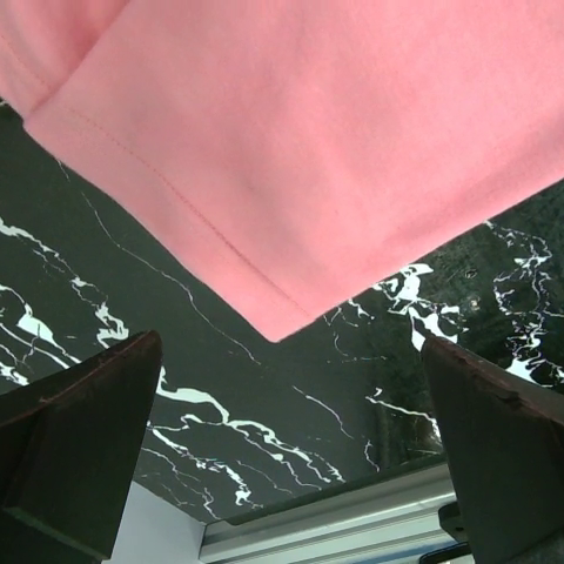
**Question:** The pink cloth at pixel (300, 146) — how far ahead of the fingertips along the approach axis in centimeters? Use a full sentence.
**Answer:** Only counting the approach direction, the pink cloth is forward of the fingertip plane by 5.3cm.

